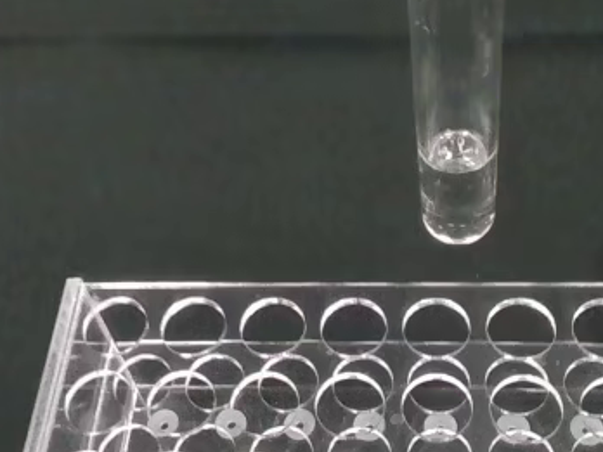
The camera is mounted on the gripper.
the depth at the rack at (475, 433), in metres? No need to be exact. 0.36 m
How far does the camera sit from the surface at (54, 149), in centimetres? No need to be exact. 46 cm
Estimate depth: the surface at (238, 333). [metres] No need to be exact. 0.36 m
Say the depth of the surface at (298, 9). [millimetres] 498 mm
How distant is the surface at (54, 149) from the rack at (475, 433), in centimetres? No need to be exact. 22 cm
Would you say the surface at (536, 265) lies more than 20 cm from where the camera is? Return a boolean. true
